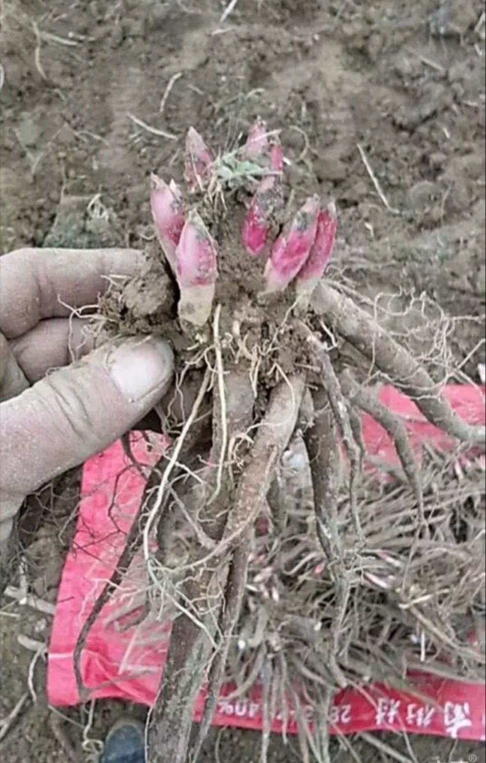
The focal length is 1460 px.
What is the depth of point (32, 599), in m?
0.53
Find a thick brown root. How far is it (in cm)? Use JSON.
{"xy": [391, 430], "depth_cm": 45.3}
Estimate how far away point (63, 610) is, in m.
0.54
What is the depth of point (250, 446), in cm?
39.9
